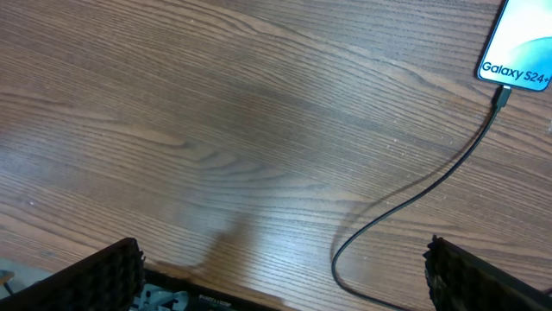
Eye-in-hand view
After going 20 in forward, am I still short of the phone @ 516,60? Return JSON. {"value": false}
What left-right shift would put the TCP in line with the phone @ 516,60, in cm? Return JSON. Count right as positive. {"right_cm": 25.5}
